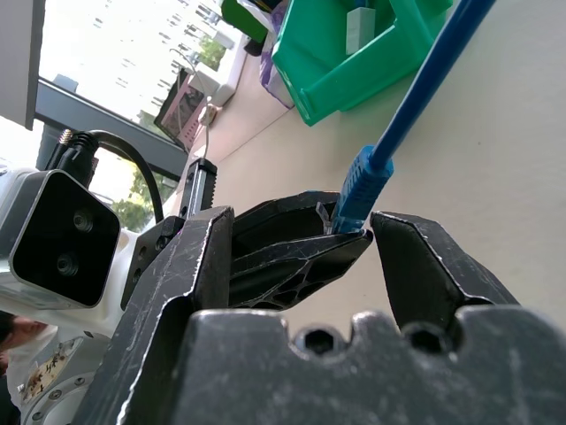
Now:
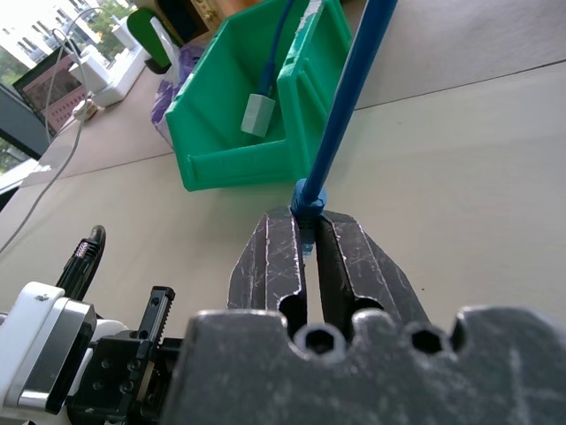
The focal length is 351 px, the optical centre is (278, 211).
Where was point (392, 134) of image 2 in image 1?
out of view
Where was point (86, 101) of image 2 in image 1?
[206, 106]
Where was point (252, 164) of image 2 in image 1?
[365, 67]
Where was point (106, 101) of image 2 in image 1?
[222, 99]
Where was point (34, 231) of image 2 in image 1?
hidden
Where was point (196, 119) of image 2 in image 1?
[300, 54]
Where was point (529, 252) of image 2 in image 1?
out of view
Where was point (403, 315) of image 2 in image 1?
on the gripper
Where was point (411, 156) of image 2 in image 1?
out of view
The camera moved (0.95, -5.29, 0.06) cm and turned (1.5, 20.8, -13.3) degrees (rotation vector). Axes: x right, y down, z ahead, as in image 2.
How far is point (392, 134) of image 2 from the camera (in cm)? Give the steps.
Match in image 1: out of view, so can't triangulate
Depth by eye ≈ 24.8 cm
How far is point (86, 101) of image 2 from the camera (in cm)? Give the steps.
Match in image 1: (206, 106)
Lens distortion: small
Corrected for the turn = (206, 106) rotated by (-1.5, -20.8, 13.3) degrees = (89, 70)
Shift in y = 70 - 101 = -31 px
Pixels from centre = 70 - 211 = -141 px
Depth = (focal length * move down - pixels from centre * move ahead) / shift = (351 * (-5.29) - (-141) * 0.06) / (-31) = (-1856.79 - (-8.46)) / (-31) = -1848.33 / (-31) = 59.6 cm
